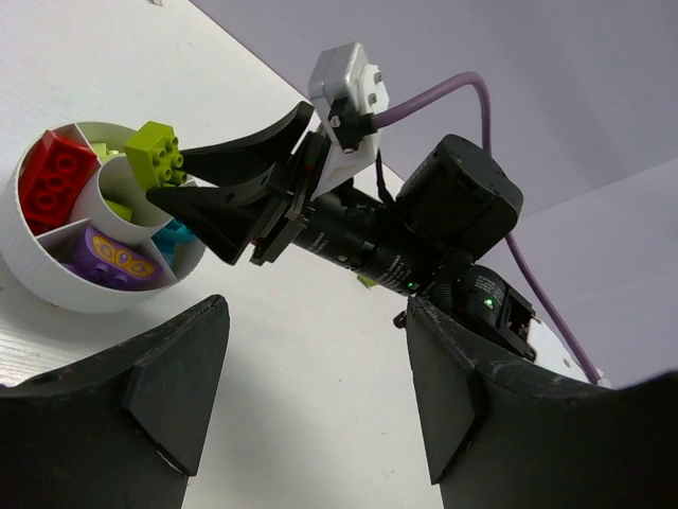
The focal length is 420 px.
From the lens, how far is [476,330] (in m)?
0.280

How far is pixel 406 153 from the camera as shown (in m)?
0.872

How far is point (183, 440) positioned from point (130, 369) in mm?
35

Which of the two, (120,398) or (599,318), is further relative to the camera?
(599,318)

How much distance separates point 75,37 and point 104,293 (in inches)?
12.86

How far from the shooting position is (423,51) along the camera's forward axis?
0.672m

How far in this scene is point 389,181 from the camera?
0.888 metres

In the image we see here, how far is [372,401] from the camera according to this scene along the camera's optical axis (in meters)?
0.614

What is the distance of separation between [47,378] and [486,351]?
0.292 feet

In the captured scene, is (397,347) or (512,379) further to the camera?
(397,347)

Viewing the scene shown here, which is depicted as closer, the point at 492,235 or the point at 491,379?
the point at 491,379

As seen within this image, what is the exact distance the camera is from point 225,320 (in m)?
0.146

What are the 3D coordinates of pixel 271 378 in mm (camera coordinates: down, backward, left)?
(142, -496, 71)

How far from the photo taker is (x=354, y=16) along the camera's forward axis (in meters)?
0.627

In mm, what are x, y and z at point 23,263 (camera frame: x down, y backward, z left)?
(4, -296, 221)

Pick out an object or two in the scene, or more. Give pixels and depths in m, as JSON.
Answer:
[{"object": "white dish", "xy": [48, 284], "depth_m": 0.304}]

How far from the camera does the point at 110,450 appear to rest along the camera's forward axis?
0.072 metres
